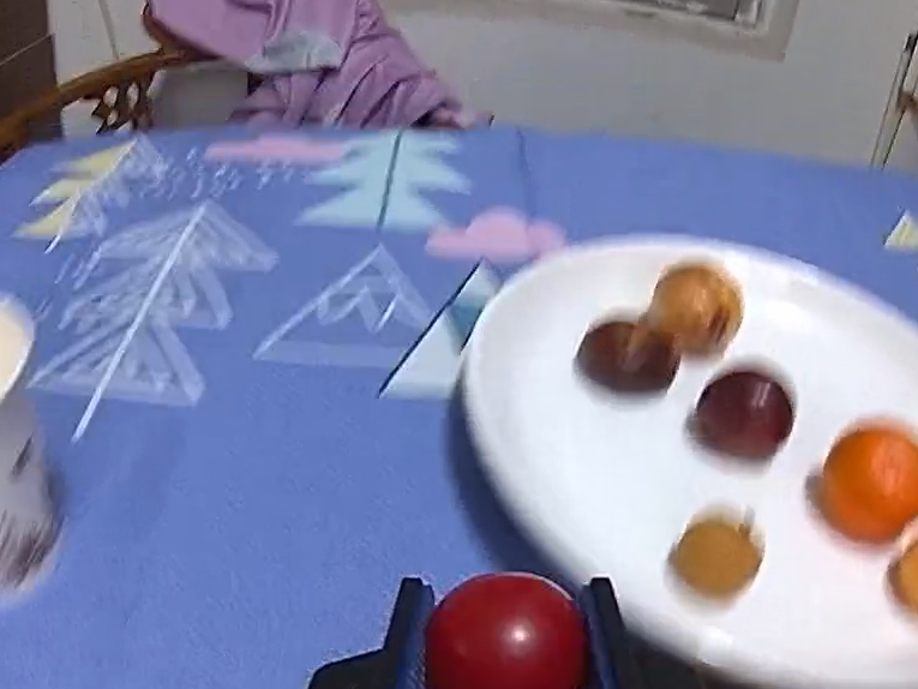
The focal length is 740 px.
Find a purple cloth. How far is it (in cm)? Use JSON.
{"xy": [311, 40], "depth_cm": 87.8}
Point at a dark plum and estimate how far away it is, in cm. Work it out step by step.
Position in the image: (745, 414)
Edges: (724, 456), (766, 371)
Apparent size = √((766 − 724)² + (456 − 371)²) = 95 px
Real size ≈ 3.7 cm
Distance from the camera = focal length × real size ÷ apparent size = 740 × 3.7 ÷ 95 = 28.8 cm
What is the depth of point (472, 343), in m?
0.273
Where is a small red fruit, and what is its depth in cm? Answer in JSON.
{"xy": [505, 658], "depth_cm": 10.2}
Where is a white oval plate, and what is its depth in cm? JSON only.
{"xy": [575, 460], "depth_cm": 27.9}
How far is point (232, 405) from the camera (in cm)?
28.7
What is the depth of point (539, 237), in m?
0.412
